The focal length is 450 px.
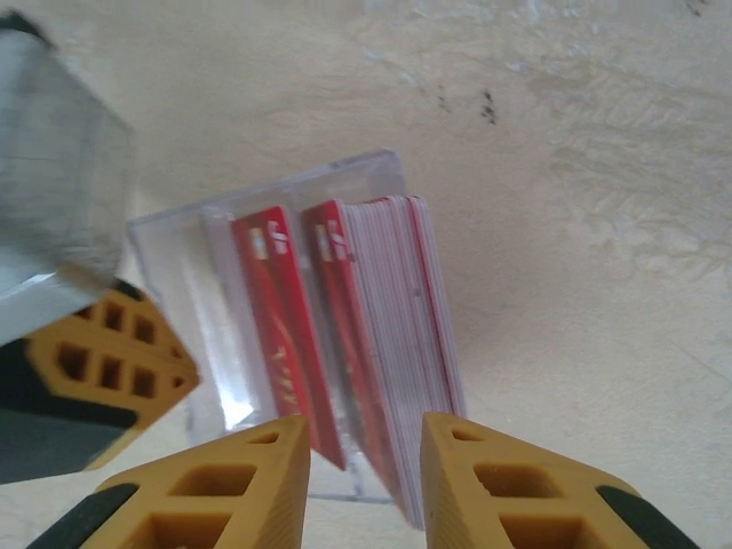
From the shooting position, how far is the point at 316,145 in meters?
0.183

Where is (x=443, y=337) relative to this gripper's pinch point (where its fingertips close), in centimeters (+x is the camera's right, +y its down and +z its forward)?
(1.8, -1.8, 1.1)

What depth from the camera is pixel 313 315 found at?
0.135 metres

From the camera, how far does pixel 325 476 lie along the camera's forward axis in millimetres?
209

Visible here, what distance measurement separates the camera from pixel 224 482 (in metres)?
0.073

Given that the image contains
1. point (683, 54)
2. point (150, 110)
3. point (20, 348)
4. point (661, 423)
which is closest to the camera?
point (20, 348)

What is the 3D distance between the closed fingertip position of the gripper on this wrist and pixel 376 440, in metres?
0.031

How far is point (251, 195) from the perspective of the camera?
0.193 meters

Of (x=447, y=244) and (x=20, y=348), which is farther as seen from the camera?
(x=447, y=244)

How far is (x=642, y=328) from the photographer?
0.550 ft

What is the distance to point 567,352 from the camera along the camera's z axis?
17.5cm

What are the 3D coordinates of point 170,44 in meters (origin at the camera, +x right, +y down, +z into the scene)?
(-0.081, -0.096, 0.189)

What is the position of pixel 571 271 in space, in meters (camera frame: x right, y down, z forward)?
(0.079, 0.000, 0.170)

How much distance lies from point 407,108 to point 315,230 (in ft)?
0.250

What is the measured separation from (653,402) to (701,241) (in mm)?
63

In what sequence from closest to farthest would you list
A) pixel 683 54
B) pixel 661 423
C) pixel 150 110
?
pixel 683 54 < pixel 661 423 < pixel 150 110

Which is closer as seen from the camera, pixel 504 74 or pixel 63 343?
pixel 63 343

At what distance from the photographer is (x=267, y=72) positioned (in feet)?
0.597

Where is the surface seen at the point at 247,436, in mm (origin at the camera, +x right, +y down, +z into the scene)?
(-21, 29, 80)

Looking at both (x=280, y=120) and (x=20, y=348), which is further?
(x=280, y=120)

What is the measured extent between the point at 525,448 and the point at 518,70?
13.7 centimetres

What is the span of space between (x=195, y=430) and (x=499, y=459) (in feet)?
0.620

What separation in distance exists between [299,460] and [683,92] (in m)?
0.168

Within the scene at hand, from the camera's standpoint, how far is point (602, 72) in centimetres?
15.6

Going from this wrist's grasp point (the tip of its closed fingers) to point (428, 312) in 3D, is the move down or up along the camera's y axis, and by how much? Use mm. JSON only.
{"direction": "up", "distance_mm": 24}

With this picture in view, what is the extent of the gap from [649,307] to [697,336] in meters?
0.020

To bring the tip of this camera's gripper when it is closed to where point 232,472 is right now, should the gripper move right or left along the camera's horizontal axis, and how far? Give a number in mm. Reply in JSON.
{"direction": "left", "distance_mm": 22}
